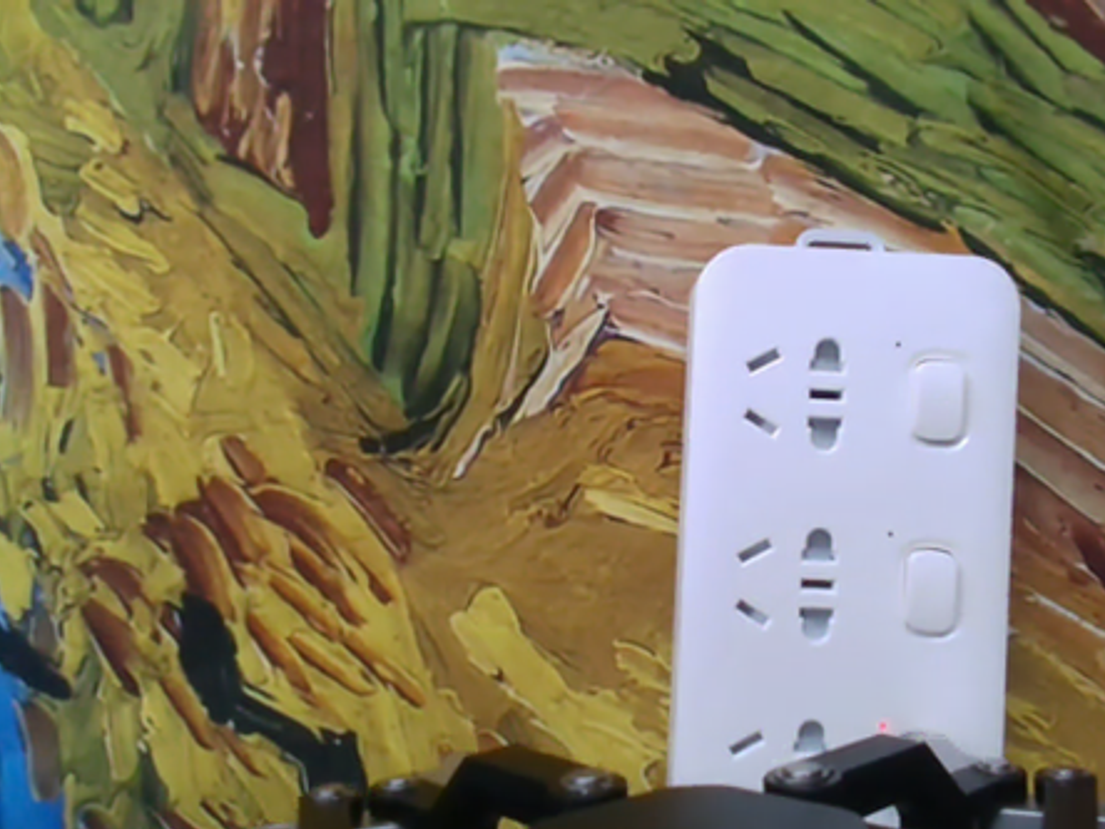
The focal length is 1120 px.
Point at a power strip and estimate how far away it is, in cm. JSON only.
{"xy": [852, 344], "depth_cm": 25.4}
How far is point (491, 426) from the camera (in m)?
0.276
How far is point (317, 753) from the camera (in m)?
0.272
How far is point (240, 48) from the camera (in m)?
0.272
